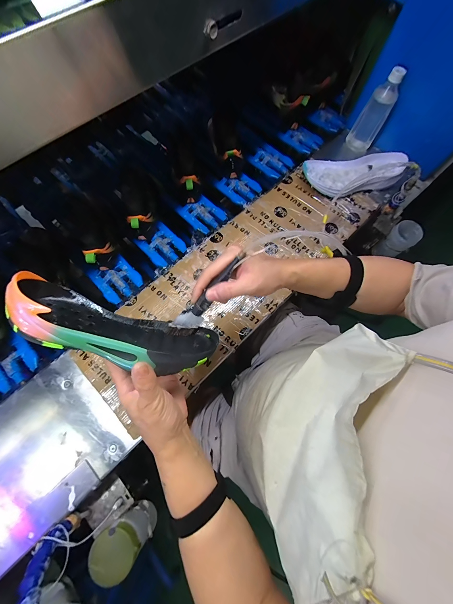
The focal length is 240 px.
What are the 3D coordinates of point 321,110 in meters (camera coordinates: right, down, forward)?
(0.333, -0.672, 0.830)

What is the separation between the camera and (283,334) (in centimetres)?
59.1

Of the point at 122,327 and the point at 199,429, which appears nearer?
the point at 122,327

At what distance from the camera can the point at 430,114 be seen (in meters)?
0.692

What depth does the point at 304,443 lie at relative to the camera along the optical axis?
0.276m

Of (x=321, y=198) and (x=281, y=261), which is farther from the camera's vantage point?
(x=321, y=198)

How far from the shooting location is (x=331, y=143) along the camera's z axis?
75.1cm

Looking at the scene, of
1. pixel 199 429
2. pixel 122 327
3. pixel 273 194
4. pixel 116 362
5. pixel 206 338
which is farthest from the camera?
pixel 273 194

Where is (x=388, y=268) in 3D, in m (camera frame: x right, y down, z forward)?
(0.244, -0.050, 0.355)

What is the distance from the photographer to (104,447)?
1.451 feet

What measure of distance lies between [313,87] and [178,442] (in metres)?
1.121

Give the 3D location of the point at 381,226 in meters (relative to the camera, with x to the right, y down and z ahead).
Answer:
(0.461, -0.224, 0.702)

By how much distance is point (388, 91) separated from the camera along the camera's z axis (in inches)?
22.59

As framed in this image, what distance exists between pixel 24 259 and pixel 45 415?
0.309m

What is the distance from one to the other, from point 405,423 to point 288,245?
456 millimetres

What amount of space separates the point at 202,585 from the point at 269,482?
13.0cm

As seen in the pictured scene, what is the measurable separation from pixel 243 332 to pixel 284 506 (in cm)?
29.8

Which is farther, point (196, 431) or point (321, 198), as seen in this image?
point (321, 198)

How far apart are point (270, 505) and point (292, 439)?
7.3 cm

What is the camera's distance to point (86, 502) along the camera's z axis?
18.02 inches

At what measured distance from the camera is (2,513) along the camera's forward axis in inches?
16.11

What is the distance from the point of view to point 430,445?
188 mm

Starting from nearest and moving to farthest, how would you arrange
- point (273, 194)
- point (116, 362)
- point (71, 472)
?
point (116, 362) → point (71, 472) → point (273, 194)
